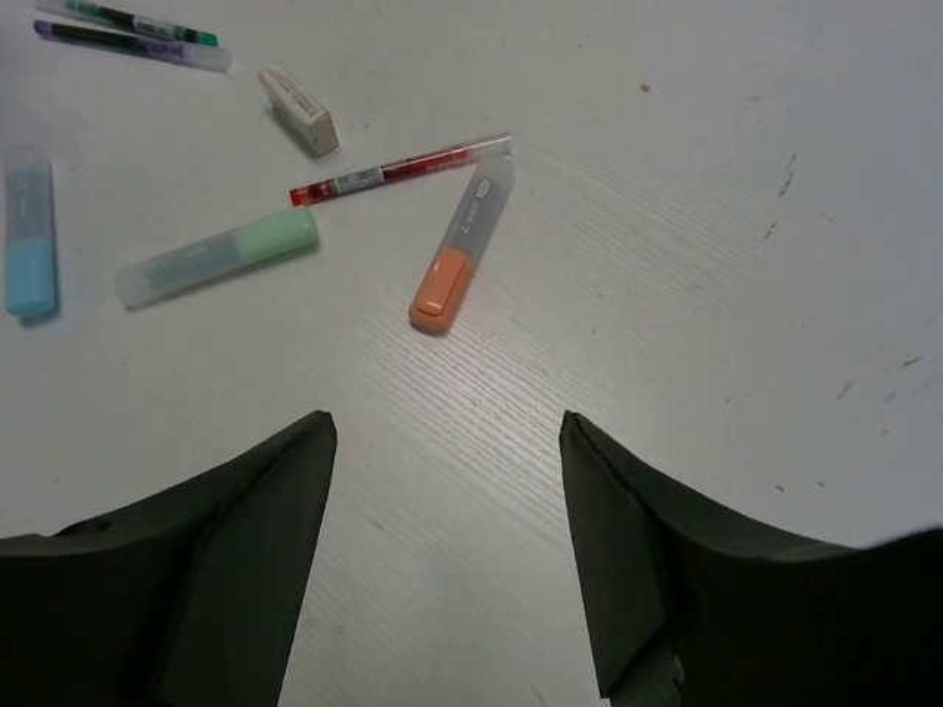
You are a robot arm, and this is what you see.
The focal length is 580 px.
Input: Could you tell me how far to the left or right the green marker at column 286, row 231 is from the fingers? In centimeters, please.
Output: From here, 10.1 centimeters to the left.
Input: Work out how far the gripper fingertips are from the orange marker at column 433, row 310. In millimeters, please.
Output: Distance is 172 millimeters.
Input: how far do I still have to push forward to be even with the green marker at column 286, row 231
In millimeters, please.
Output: Roughly 185 millimeters ahead of the tips.
